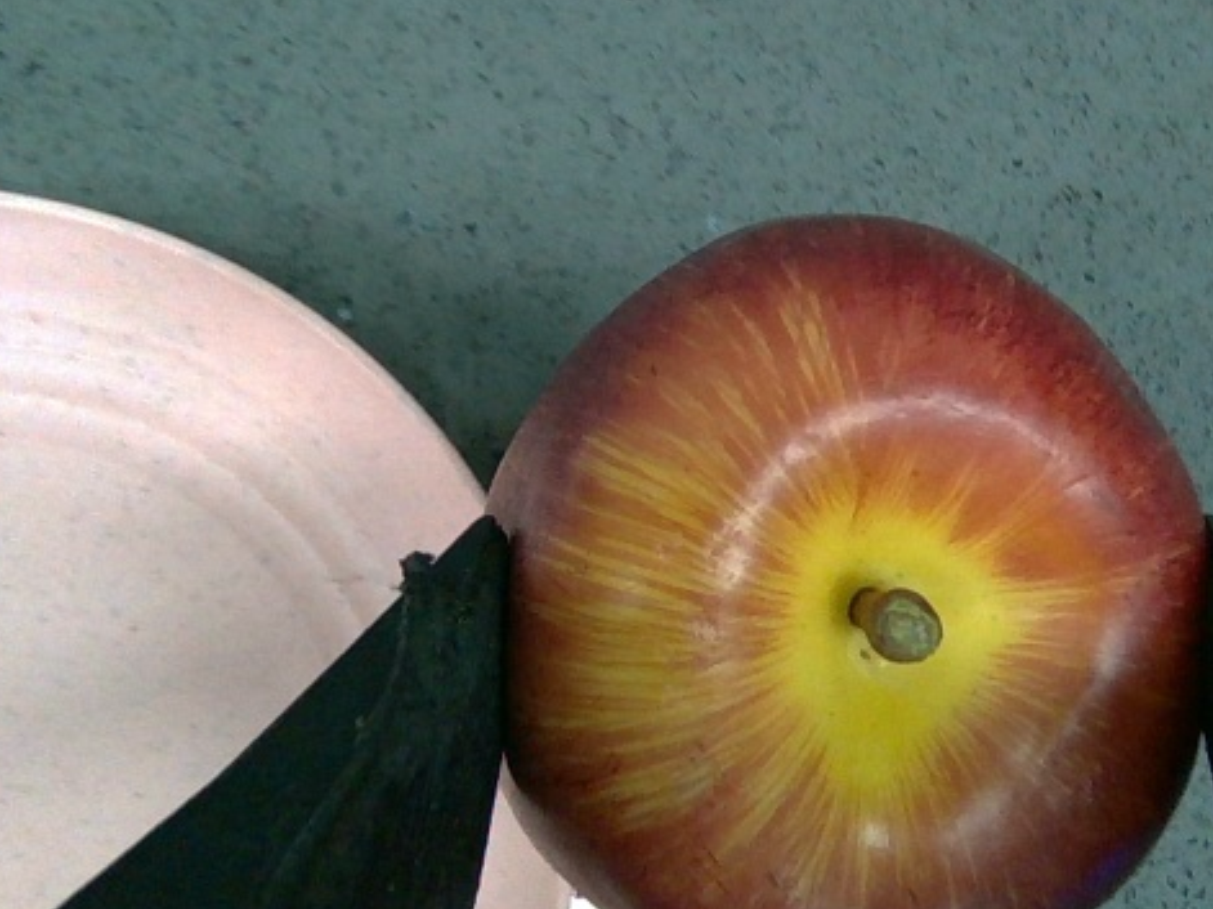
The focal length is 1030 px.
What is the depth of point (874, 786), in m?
0.087
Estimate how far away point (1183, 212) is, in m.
0.290
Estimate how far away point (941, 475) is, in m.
0.090
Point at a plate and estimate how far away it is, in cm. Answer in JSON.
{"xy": [181, 485], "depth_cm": 19.1}
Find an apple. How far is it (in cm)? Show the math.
Location: (843, 508)
Opposite edges: (513, 594), (1201, 594)
Apparent span = 1201 - 513 = 688 px
True span ≈ 6.2 cm
Depth = focal length · true span / apparent span = 1030 · 6.2 / 688 = 9.3 cm
